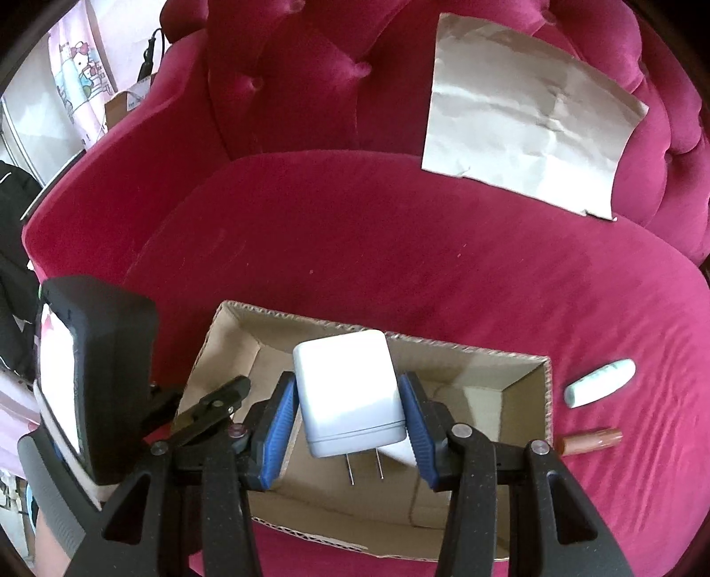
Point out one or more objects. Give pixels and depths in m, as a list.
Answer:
- charger (349, 391): 0.105 m
- box (544, 391): 0.118 m

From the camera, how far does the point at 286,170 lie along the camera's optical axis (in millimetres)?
356

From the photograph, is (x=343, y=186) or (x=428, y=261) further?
(x=343, y=186)

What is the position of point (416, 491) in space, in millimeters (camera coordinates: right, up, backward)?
(45, -125, -153)

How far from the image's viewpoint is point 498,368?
0.146 metres

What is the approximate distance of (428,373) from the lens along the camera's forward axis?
0.577ft

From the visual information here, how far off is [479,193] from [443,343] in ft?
0.785

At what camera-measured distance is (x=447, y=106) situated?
265 mm

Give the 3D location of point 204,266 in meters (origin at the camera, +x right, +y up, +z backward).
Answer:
(-0.169, 0.048, -0.280)

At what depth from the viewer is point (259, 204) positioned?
32.1 centimetres

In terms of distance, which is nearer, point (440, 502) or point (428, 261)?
point (440, 502)

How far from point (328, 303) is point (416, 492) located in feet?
0.549

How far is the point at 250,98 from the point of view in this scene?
1.121ft

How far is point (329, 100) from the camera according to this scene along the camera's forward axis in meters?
0.322

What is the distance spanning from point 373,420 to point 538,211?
0.317 m

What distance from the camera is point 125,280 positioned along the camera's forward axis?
0.300 metres

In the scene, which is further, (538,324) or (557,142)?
(557,142)

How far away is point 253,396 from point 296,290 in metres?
0.102
